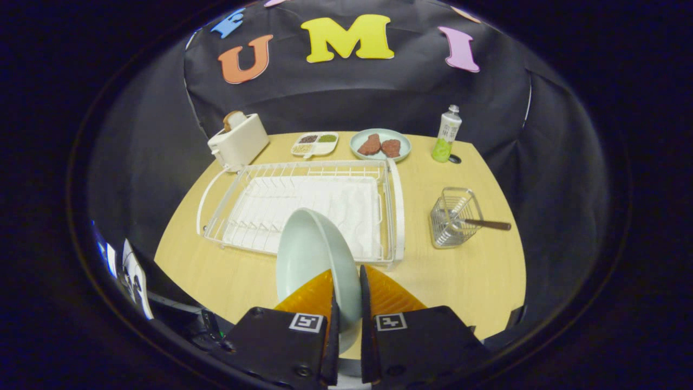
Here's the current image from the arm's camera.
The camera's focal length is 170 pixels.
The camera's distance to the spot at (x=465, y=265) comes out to 271 millimeters.
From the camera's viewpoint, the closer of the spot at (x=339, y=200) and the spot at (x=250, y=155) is the spot at (x=339, y=200).
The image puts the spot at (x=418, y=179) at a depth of 445 millimeters.
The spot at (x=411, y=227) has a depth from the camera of 345 millimeters.
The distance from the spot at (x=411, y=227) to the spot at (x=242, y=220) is 388 millimeters.
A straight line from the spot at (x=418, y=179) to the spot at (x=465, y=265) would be 282 millimeters long.
